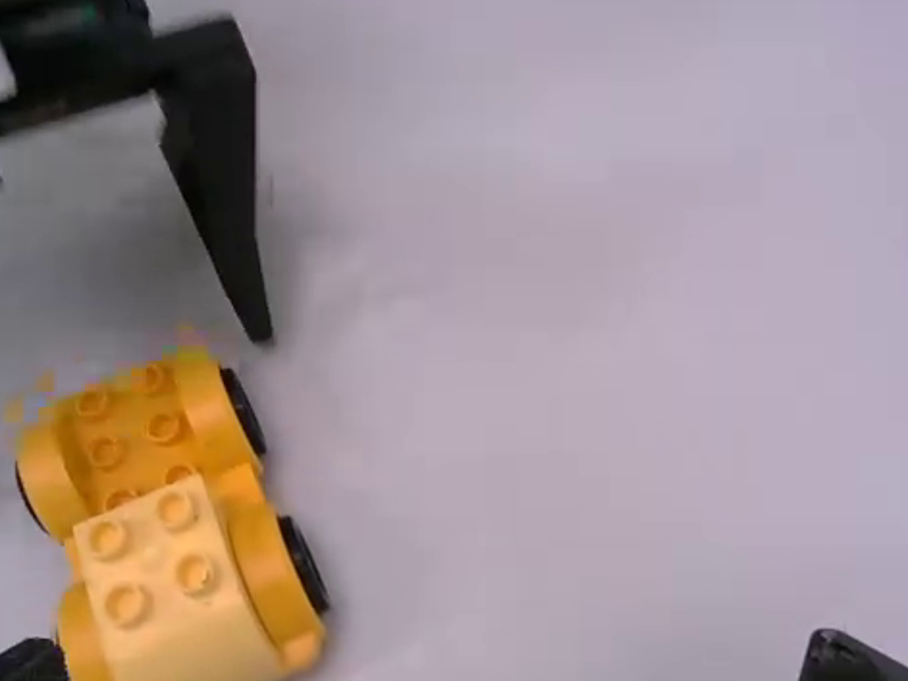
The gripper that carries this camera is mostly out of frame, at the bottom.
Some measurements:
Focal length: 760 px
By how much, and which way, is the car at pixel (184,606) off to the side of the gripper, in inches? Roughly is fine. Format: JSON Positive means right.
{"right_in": -2}

